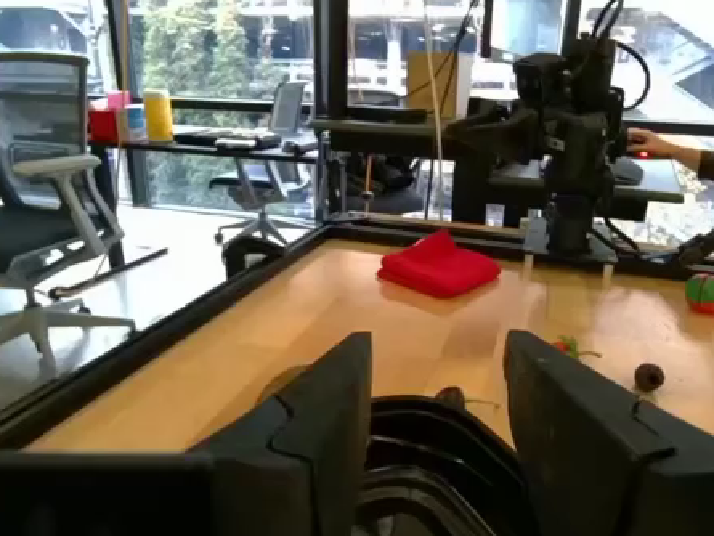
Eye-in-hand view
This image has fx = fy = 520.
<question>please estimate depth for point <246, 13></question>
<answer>3.140 m</answer>
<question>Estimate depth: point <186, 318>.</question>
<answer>0.534 m</answer>
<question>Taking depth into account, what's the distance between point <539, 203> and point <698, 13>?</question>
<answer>2.525 m</answer>
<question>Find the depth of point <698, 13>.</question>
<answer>2.648 m</answer>
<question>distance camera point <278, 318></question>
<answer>0.564 m</answer>
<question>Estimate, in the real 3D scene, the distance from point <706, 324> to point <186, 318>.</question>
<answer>0.562 m</answer>
